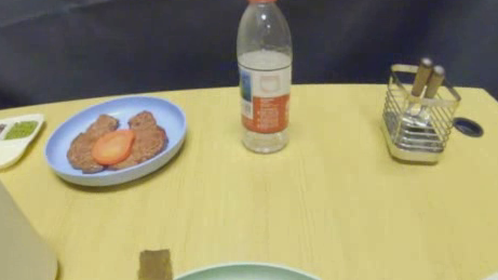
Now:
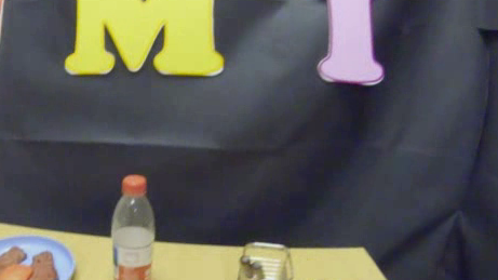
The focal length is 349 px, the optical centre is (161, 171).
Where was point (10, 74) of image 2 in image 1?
out of view
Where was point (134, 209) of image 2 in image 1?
[266, 24]
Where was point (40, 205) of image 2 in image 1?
[120, 77]
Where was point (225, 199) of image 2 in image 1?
[329, 44]
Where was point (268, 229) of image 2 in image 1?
[377, 78]
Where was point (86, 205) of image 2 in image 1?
[177, 59]
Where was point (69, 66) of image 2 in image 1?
out of view
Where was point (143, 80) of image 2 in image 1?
out of view
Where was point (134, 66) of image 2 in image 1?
out of view
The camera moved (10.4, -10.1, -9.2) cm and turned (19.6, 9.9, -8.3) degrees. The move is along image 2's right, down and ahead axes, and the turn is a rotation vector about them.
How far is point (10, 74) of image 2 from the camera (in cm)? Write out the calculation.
Match in image 1: out of view, so can't triangulate
Depth ≈ 76.0 cm
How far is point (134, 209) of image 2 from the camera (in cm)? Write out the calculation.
Match in image 1: (266, 24)
Lens distortion: too large to triangulate
Depth ≈ 47.5 cm
